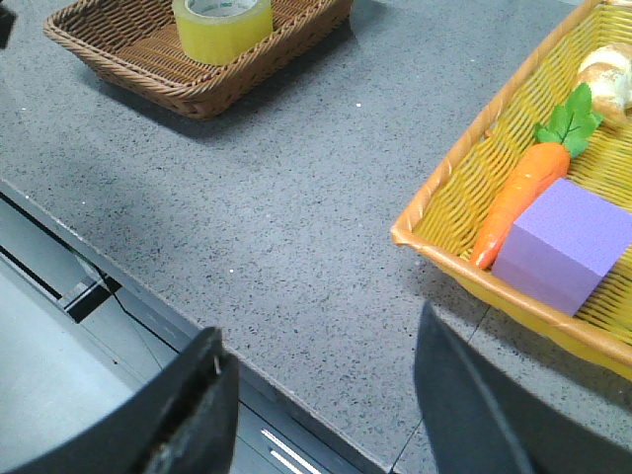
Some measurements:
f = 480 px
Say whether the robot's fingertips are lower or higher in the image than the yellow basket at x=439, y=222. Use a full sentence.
The robot's fingertips are lower in the image.
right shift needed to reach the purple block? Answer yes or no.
Yes
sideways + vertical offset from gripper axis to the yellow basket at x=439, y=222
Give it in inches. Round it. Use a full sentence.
Aligning the claw with the yellow basket at x=439, y=222 in the gripper's frame takes 3 inches to the right and 2 inches down.
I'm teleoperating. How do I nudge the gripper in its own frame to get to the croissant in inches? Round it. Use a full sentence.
For the tool tip to get to the croissant, move it 10 inches to the right, 2 inches up and 14 inches forward.
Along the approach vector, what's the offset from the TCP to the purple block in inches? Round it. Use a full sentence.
Depth-wise, along the approach, the purple block lies in front of the fingers by 7 inches.
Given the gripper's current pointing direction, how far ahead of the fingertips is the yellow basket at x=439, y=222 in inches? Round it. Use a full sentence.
Moving straight along its axis, the tool tip reaches the level of the yellow basket at x=439, y=222 after 9 inches.
